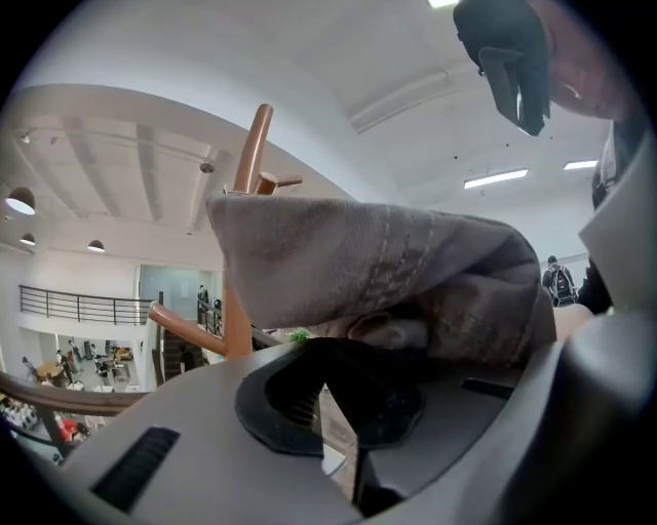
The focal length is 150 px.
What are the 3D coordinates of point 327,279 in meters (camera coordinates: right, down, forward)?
(0.000, 0.010, 0.087)

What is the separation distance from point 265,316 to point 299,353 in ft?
0.112

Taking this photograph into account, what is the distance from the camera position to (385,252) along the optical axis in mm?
82

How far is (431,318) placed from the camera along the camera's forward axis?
0.273 feet

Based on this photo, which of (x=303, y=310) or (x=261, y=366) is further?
(x=303, y=310)

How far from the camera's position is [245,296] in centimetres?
9.8

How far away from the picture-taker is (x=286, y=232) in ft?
0.288

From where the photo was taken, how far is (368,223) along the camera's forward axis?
0.081 metres

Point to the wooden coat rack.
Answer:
[250, 154]

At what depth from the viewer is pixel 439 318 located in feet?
0.260

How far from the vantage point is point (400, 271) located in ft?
0.273

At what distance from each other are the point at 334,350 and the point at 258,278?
0.066 meters

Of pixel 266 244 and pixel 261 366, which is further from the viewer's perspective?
pixel 266 244

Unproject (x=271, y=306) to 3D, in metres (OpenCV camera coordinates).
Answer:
(-0.037, 0.028, 0.094)

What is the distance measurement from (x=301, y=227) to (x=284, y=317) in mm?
57

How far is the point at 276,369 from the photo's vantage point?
0.063 m

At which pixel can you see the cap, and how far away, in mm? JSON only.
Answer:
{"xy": [390, 276], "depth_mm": 85}
